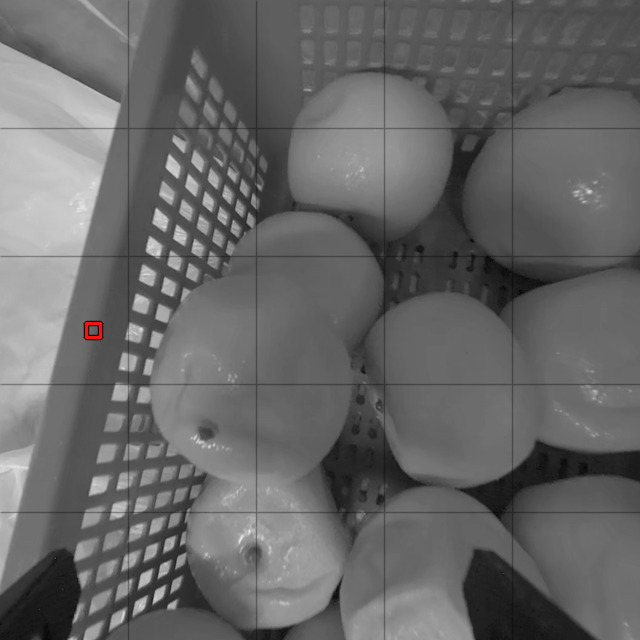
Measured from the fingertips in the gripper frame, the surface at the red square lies 60 millimeters to the left, 30 millimeters up and 61 millimeters forward.
